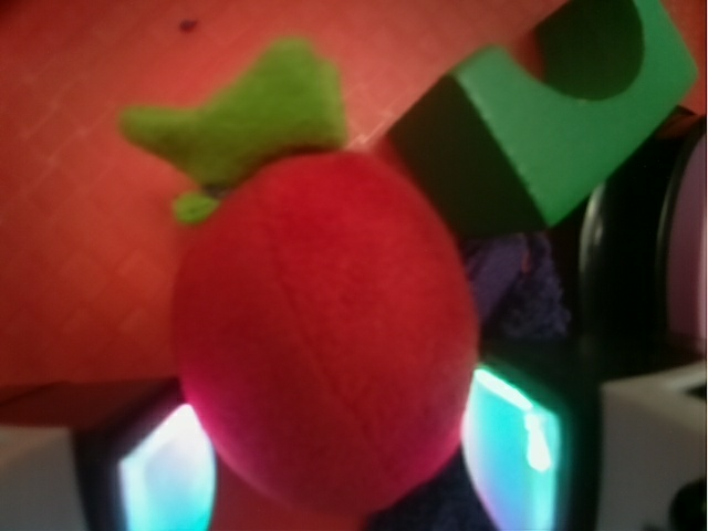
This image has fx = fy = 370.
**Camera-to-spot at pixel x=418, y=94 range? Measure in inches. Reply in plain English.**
Looking through the camera, the spot at pixel x=418, y=94 is about 3.2 inches away.

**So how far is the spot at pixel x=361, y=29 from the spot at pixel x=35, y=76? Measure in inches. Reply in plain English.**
Measured point to point, the spot at pixel x=361, y=29 and the spot at pixel x=35, y=76 are 2.7 inches apart.

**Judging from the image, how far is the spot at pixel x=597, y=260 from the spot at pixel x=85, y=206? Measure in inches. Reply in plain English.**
Straight-line distance, the spot at pixel x=597, y=260 to the spot at pixel x=85, y=206: 4.2 inches.

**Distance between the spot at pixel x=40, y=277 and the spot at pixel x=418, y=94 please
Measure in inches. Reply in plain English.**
The actual distance between the spot at pixel x=40, y=277 and the spot at pixel x=418, y=94 is close to 3.5 inches.

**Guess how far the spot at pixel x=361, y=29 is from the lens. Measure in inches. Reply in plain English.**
The camera is separated from the spot at pixel x=361, y=29 by 3.1 inches.

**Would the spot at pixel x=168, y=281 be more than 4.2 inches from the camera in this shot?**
no

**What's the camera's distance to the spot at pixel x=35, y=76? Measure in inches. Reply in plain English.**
The distance from the camera to the spot at pixel x=35, y=76 is 2.6 inches.

